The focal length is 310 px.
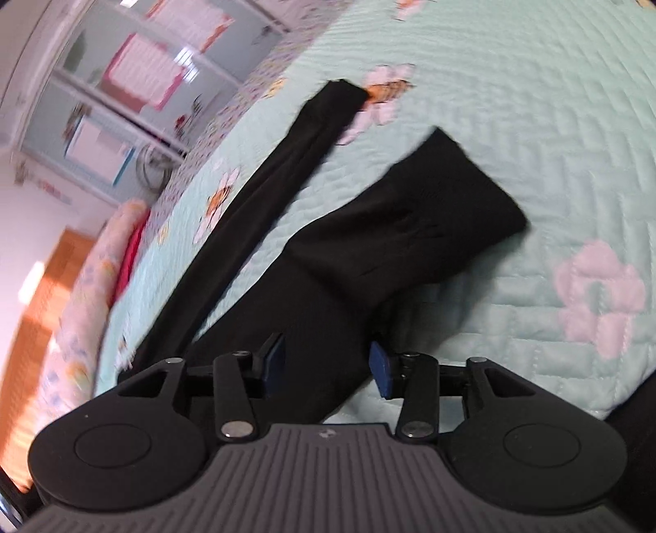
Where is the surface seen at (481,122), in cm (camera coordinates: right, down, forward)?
(10.9, -10.4, 18.3)

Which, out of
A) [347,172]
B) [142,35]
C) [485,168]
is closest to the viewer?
[485,168]

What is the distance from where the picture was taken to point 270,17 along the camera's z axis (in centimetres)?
168.8

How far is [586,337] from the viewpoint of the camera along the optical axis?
0.310 ft

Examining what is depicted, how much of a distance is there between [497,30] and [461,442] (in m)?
0.350

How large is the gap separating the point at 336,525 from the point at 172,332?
439 millimetres

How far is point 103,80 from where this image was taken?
1.527 metres

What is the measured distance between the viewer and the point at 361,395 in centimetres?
15.6

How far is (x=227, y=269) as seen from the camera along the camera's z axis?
34.3 centimetres

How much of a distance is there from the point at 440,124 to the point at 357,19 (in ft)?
1.830

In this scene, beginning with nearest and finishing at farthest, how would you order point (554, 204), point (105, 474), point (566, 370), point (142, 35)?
1. point (105, 474)
2. point (566, 370)
3. point (554, 204)
4. point (142, 35)

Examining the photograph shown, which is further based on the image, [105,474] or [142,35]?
[142,35]

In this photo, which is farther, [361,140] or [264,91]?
[264,91]

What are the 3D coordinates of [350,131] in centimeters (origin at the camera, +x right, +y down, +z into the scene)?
(2.2, -14.6, 30.5)

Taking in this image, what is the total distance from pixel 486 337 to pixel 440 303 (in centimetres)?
3.3

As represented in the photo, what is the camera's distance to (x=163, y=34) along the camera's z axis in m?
1.504

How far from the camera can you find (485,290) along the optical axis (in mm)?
141

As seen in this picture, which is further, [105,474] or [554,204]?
[554,204]

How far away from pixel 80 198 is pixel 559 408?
2.906 metres

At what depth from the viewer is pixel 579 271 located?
0.107 m

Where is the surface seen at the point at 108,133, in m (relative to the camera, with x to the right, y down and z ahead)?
(-1.793, -1.088, 1.818)

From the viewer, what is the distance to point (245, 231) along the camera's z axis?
13.83 inches

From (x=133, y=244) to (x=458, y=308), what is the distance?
1.643 metres
